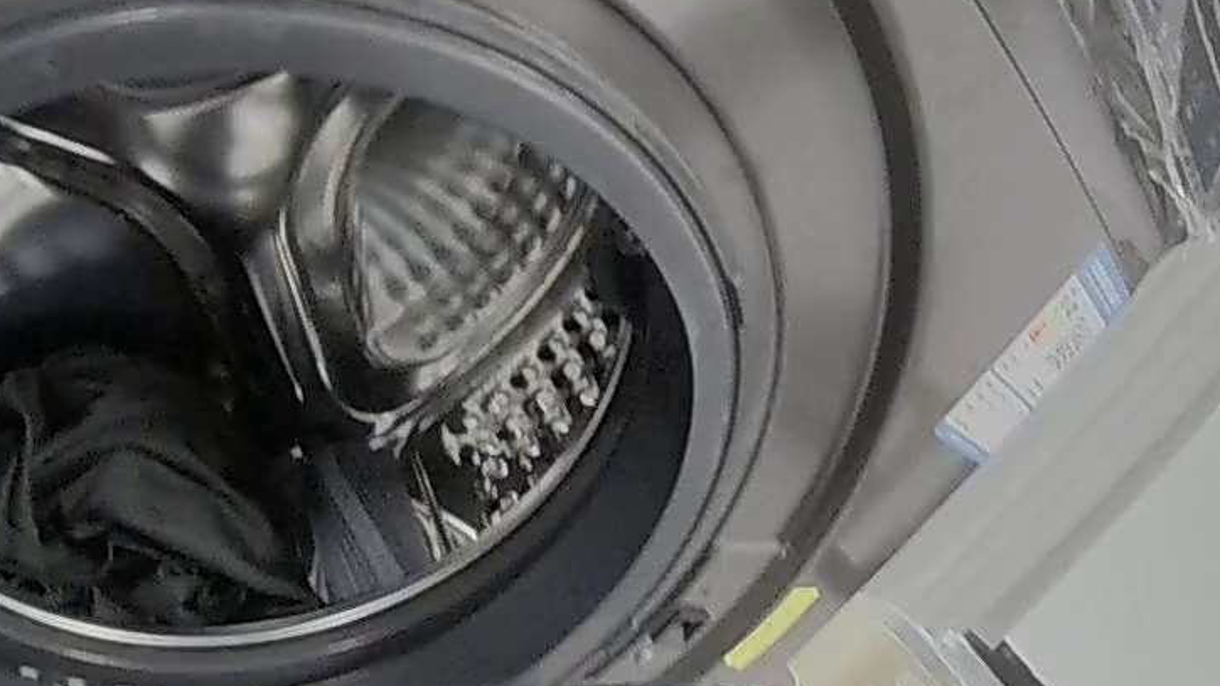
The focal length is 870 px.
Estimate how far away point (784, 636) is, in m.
0.411
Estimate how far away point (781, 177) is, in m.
0.261
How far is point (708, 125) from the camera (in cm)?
23.9
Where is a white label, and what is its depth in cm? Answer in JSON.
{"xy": [1070, 326], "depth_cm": 38.0}
